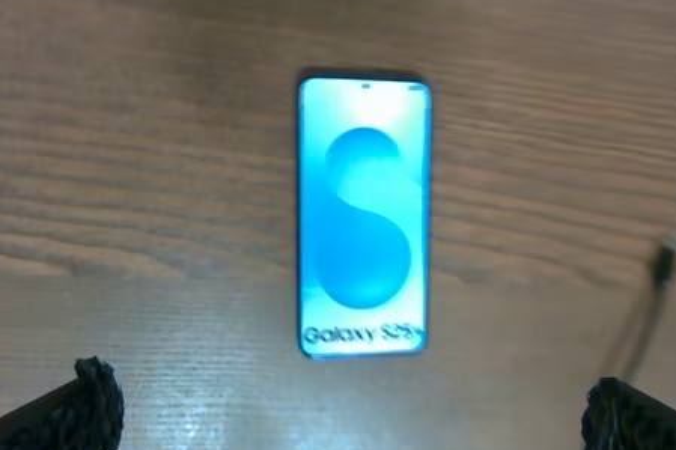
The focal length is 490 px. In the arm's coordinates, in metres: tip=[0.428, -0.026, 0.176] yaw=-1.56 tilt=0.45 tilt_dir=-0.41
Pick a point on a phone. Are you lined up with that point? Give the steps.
Phone: pixel (365, 124)
Where the gripper would land: (287, 278)
Gap right in the picture ≈ 0.041 m
Gap up in the picture ≈ 0.087 m
Picture right, in the arm's axes = (cos(yaw), sin(yaw)) = (cos(-1.56), sin(-1.56)) = (0.011, -1.000)
Picture up, in the arm's axes = (-sin(yaw), cos(yaw)) = (1.000, 0.011)
Move = gap right × picture right + gap up × picture up = 0.041 × (0.011, -1.000) + 0.087 × (1.000, 0.011) = (0.087, -0.040) m
Target = tip + move = (0.428, -0.026) + (0.087, -0.040) = (0.515, -0.066) m
Length of the move = √(0.087² + (-0.040)²) = 0.096 m
Lined up (within 0.02 m)? 0.096 ≥ 0.02, so no
